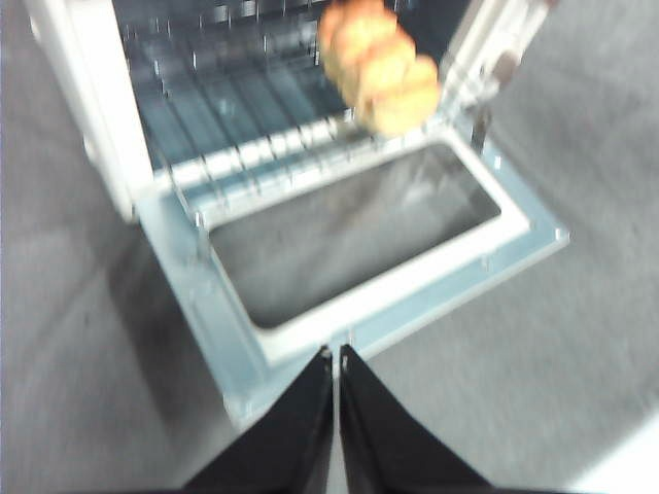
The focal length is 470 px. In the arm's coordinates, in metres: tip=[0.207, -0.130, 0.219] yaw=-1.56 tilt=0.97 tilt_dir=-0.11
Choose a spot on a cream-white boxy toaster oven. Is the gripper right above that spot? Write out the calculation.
Cream-white boxy toaster oven: at (303, 231)
Where the gripper would land: (287, 467)
Offset right in the image ≈ 0.002 m
Offset up in the image ≈ 0.174 m
Image right, in the arm's axes = (cos(yaw), sin(yaw)) = (cos(-1.56), sin(-1.56)) = (0.011, -1.000)
Image up, in the arm's axes = (-sin(yaw), cos(yaw)) = (1.000, 0.011)
Move = offset right · image right + offset up · image up = 0.002 · (0.011, -1.000) + 0.174 · (1.000, 0.011) = (0.174, 0.000) m
New position = tip + move = (0.207, -0.130) + (0.174, 0.000) = (0.381, -0.130) m
Length of the move = √(0.174² + 0.000²) = 0.174 m
Lined up (within 0.02 m)? 0.174 ≥ 0.02, so no
